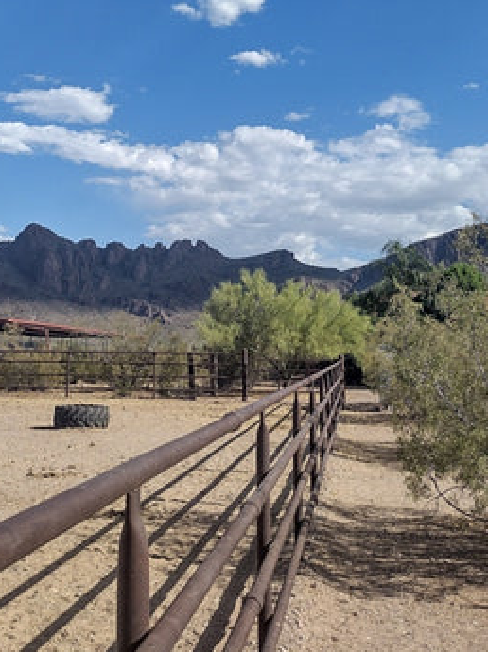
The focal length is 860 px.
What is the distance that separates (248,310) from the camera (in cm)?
3606

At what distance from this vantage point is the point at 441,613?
519cm

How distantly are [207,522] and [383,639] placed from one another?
2611 mm

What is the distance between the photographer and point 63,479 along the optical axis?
9.66 meters

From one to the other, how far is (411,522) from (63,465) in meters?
4.64

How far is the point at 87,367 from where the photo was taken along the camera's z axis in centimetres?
2816

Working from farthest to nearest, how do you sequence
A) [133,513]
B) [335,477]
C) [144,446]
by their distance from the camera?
[144,446] → [335,477] → [133,513]

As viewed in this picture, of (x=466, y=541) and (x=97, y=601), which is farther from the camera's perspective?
(x=466, y=541)

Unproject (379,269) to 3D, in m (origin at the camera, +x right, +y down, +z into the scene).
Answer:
(9.55, -4.09, 61.66)

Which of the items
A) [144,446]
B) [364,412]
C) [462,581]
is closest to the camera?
[462,581]

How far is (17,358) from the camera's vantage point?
87.6 feet

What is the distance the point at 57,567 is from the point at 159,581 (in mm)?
664

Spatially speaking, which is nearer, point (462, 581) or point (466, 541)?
point (462, 581)

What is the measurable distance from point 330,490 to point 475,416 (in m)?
2.73

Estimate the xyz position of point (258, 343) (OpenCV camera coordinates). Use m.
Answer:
(0.54, 0.63, 35.01)

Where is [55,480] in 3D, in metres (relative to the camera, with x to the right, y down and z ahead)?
(-2.03, 1.64, 9.52)

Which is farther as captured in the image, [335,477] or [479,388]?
[335,477]

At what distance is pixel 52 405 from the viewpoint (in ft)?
70.0

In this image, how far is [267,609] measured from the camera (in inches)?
150

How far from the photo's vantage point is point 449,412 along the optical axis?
6971 millimetres

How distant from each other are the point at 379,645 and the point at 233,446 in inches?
312

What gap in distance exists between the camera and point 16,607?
4.83 meters

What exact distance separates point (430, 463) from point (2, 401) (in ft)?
55.6
